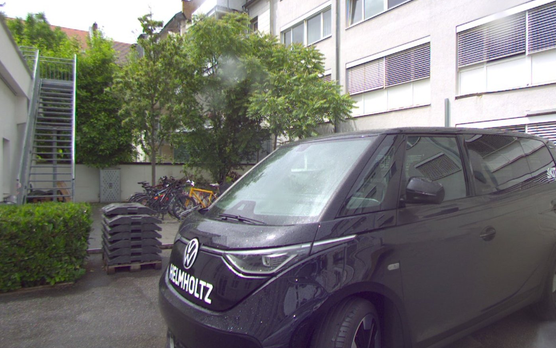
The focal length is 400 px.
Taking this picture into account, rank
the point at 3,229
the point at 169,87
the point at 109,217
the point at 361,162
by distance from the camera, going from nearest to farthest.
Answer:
1. the point at 361,162
2. the point at 3,229
3. the point at 109,217
4. the point at 169,87

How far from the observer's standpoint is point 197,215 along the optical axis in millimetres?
3581

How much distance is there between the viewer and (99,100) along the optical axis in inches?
697

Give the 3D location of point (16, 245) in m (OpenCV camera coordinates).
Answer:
(-3.39, 0.89, 5.19)

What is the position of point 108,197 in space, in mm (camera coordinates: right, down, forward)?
(-7345, 968, 17236)

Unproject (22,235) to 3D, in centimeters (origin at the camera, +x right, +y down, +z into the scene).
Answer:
(-328, 75, 513)

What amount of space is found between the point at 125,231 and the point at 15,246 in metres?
1.40

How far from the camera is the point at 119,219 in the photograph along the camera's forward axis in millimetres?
6012

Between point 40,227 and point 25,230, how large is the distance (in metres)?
0.17

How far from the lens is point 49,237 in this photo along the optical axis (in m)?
5.30

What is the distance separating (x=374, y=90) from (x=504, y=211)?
13340 mm

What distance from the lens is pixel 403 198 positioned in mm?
2751

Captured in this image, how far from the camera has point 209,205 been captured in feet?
12.5

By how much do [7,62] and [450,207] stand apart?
9.74m

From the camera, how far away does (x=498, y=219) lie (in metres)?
3.49

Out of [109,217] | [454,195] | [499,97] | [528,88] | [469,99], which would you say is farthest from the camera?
[469,99]

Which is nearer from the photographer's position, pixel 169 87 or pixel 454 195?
pixel 454 195

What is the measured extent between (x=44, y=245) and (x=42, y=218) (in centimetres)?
38

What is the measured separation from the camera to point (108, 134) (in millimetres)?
16980

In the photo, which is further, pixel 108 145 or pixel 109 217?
pixel 108 145

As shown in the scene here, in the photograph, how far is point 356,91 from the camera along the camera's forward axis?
54.9 feet

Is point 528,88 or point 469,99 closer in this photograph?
point 528,88

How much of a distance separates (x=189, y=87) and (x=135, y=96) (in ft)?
6.89
